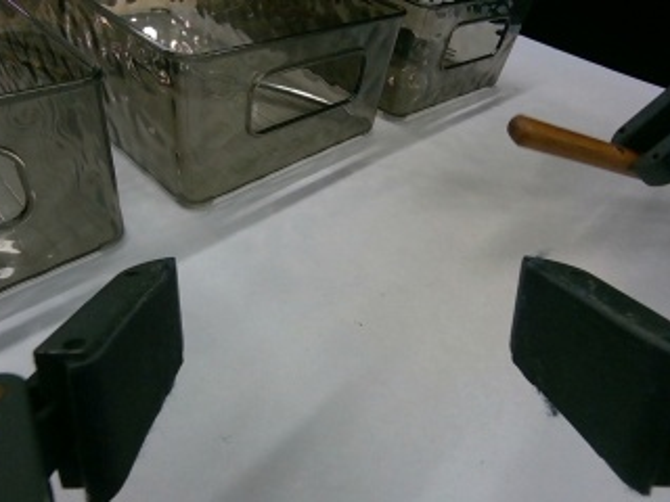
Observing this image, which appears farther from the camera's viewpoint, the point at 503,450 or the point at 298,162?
the point at 298,162

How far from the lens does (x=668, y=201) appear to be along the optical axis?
309 mm

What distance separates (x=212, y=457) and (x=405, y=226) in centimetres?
14.8

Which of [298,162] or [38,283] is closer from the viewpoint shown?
[38,283]

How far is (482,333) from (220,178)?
14.1 cm

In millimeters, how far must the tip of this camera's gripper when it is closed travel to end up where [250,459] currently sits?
72

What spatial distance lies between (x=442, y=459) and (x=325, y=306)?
73 mm

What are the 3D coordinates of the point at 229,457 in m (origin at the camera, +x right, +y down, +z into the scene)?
(-0.033, 0.065, 0.141)

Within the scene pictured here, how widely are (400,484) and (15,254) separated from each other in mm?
158

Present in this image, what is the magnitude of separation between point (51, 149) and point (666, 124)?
0.913 feet

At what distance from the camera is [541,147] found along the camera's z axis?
8.74 inches

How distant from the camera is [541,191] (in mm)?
292

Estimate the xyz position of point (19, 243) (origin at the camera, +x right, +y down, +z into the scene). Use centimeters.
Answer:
(-11.6, -0.3, 16.0)

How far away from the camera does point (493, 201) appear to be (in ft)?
0.898

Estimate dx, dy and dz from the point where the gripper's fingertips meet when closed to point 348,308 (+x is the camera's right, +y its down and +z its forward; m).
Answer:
(0.002, 0.017, 0.081)

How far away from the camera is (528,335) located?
0.094m

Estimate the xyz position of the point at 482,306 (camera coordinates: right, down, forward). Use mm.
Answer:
(67, 25, 209)

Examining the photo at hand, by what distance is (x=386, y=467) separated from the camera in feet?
0.485

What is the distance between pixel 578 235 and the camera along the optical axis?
0.263m

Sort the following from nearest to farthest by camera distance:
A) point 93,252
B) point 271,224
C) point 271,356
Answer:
point 271,356 → point 93,252 → point 271,224

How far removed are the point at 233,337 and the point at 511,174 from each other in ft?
0.709

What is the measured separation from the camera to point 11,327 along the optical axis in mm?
159

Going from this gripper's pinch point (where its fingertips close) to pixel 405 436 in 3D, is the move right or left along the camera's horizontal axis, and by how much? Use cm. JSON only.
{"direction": "right", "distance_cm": 2.0}

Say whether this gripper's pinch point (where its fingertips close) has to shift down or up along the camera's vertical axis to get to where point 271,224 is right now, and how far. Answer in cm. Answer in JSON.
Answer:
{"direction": "up", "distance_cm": 2.1}

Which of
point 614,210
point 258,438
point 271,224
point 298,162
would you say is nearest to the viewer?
point 258,438

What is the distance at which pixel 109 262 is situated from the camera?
7.47 inches

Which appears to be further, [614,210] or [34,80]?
[614,210]
